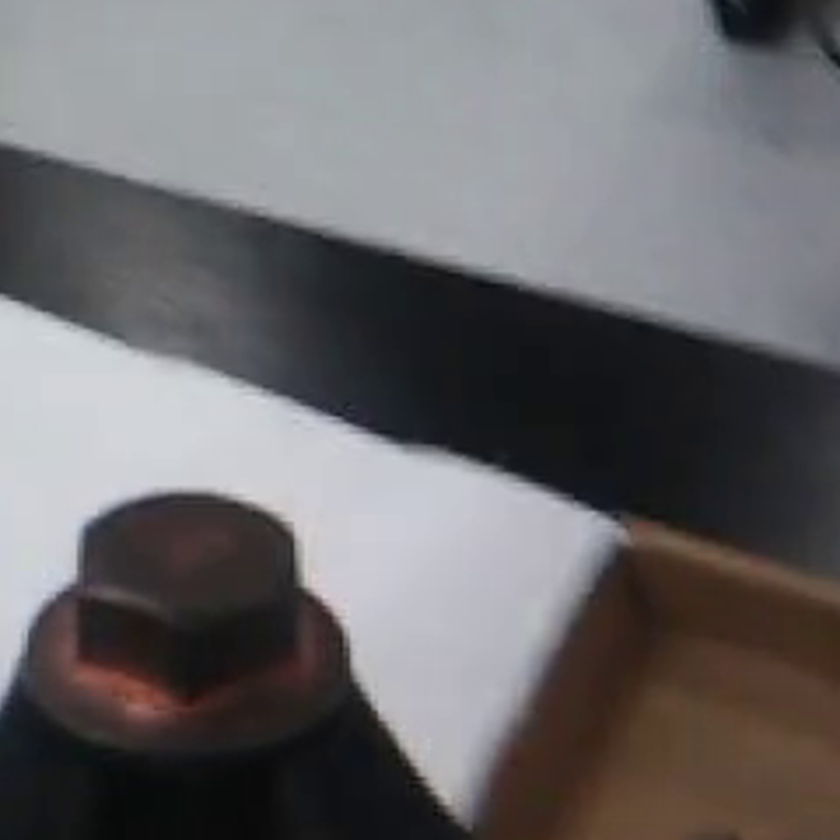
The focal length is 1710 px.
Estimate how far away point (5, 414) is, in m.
0.681
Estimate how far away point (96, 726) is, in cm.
10.0
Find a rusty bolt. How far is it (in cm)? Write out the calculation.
Location: (187, 593)
Edge pixels: (75, 596), (299, 596)
Size in pixels = 299 - 75 = 224 px
Physical size ≈ 1.3 cm
Depth = focal length · physical size / size in pixels = 1710 · 1.3 / 224 = 9.9 cm
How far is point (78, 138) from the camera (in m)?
1.953
